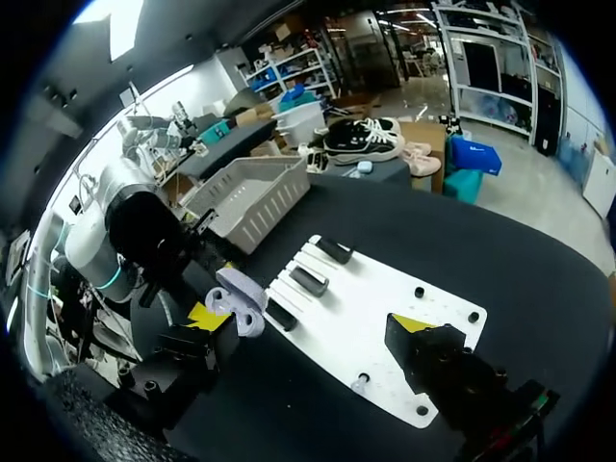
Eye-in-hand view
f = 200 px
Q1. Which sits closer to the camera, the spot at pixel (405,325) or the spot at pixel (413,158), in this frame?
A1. The spot at pixel (405,325).

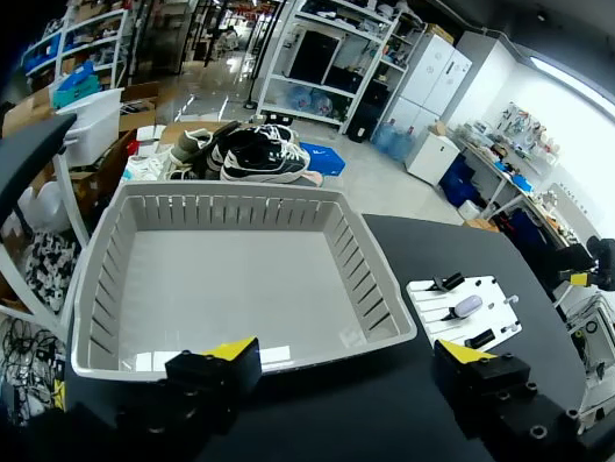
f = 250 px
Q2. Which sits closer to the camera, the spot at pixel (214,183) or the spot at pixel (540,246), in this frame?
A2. The spot at pixel (214,183).

